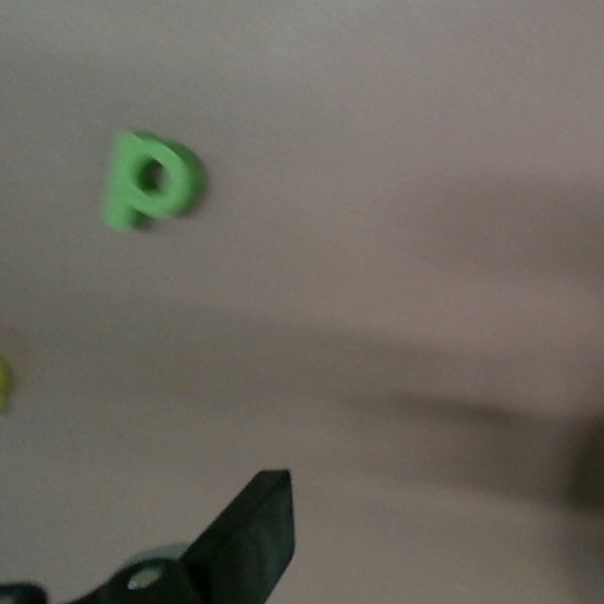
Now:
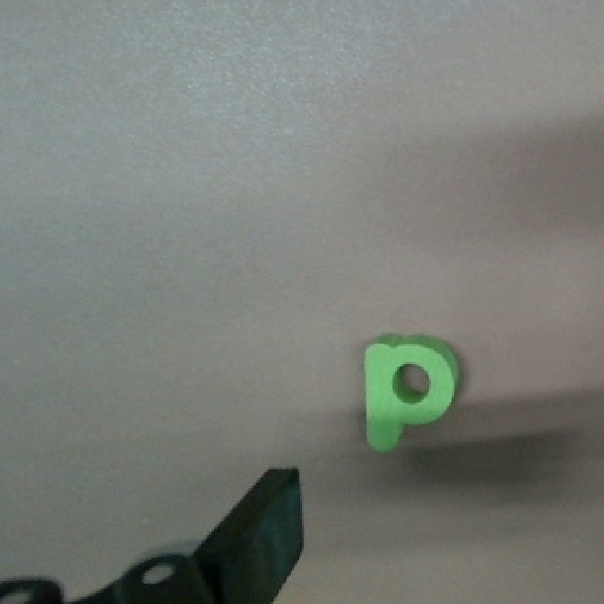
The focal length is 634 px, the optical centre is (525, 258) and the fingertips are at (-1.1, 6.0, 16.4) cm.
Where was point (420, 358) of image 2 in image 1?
[166, 160]
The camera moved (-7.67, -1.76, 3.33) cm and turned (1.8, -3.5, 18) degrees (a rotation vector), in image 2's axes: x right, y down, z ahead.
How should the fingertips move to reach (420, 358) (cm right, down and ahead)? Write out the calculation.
In image 1: (166, 160)
Lens distortion: small
With the camera's turn undone = (166, 160) rotated by (-1.8, 3.5, -18) degrees = (206, 289)
Shift in x = 206 − 420 = -214 px
Pixels from centre = 206 − 525 = -319 px
Depth = (focal length × move right − pixels from centre × move ahead) / shift = (634 × (-7.67) − (-319) × 3.33) / (-214) = (-4862.78 − (-1062.27)) / (-214) = -3800.51 / (-214) = 17.8 cm
Right of the camera = (x − centre x) × depth / focal length = (420 − 525) × 17.8 / 634 = -2.9 cm
Down from the camera = (y − centre y) × depth / focal length = (358 − 258) × 17.8 / 634 = 2.8 cm
From the fingertips = (right, down, depth) − fingertips = (-2.9, 2.8, 17.8) − (-1.1, 6.0, 16.4) = (-1.8, -3.2, 1.4) cm
If I closed now, would that point be between the fingertips? no
